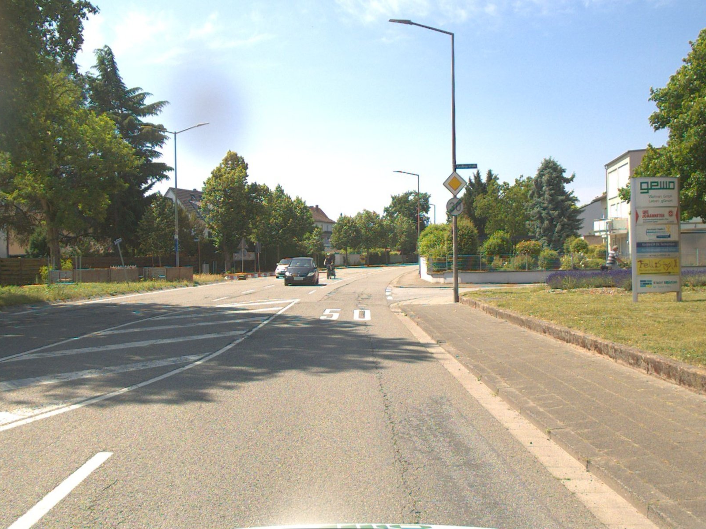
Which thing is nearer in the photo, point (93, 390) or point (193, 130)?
point (93, 390)

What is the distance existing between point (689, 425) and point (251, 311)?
17.4m

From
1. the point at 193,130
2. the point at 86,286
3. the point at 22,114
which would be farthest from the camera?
the point at 193,130

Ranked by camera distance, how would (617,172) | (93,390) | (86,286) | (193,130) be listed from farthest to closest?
(617,172), (193,130), (86,286), (93,390)

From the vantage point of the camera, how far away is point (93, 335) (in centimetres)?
1476

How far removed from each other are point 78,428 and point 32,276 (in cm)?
4496

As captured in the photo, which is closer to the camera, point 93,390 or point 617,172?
point 93,390

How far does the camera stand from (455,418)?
23.7 ft

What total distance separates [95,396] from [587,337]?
23.5 feet

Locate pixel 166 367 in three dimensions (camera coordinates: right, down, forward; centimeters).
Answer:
(-272, 143, 1031)

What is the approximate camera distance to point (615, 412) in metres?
6.90

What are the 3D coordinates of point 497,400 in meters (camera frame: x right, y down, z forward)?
(1.67, 1.50, 8.28)

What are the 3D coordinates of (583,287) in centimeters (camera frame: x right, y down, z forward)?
(752, 72, 2347)

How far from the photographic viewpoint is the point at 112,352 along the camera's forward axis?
11.9 meters

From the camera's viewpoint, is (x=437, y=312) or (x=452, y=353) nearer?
(x=452, y=353)

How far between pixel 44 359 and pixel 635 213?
1378 cm

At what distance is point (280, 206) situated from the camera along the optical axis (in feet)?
256

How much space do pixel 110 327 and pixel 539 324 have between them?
9.69m

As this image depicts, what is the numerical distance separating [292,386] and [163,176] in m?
55.3

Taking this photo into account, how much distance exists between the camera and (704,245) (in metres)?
40.6

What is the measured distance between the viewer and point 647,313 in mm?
14103

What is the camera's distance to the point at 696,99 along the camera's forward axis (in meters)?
21.9

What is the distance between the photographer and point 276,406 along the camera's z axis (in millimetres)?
7649
